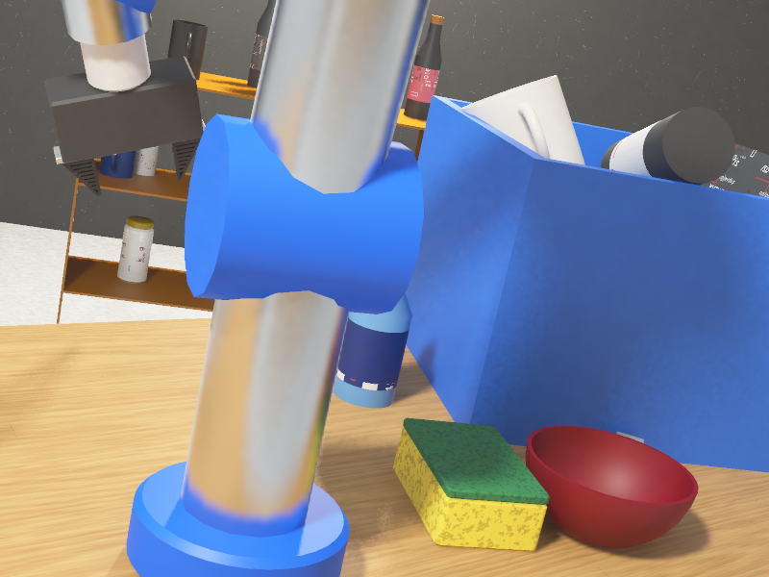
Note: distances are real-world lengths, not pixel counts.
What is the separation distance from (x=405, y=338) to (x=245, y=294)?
13.78 inches

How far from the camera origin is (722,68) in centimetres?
405.4

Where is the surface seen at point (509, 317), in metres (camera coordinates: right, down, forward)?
(0.093, 0.022, 0.849)

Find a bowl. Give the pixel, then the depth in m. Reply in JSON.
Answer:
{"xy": [612, 476], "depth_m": 0.807}

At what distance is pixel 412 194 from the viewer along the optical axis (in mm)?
560

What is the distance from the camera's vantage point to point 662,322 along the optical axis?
0.877m

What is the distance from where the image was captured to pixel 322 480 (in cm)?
75.5

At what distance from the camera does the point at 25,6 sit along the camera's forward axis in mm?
3497

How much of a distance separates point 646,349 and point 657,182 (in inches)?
5.17

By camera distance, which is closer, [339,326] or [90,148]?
[339,326]

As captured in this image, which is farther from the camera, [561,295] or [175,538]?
[561,295]

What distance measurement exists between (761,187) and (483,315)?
29.3 centimetres

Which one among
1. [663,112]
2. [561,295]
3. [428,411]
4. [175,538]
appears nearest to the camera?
[175,538]

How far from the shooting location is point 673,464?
78.4cm

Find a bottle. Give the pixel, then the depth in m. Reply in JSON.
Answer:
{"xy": [373, 356], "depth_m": 0.882}

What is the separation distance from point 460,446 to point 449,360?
7.36 inches

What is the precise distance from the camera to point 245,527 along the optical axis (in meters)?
0.592

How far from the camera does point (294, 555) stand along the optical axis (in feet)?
1.919

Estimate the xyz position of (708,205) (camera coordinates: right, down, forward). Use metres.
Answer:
(0.242, -0.062, 0.854)
